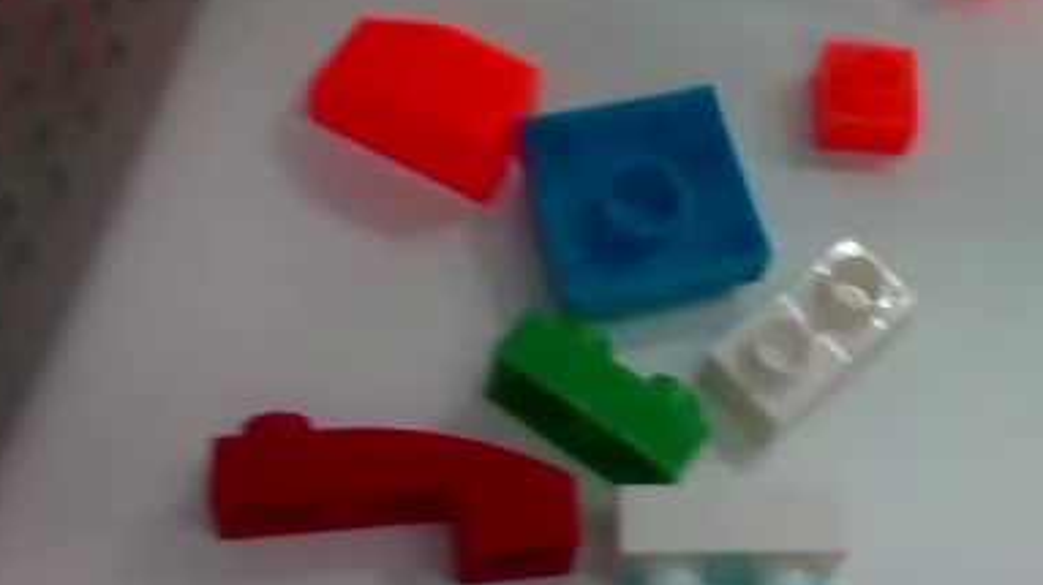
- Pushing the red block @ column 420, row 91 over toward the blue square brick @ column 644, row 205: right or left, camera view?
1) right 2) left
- 1
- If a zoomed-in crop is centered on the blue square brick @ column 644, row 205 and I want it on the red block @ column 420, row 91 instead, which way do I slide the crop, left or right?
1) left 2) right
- 1
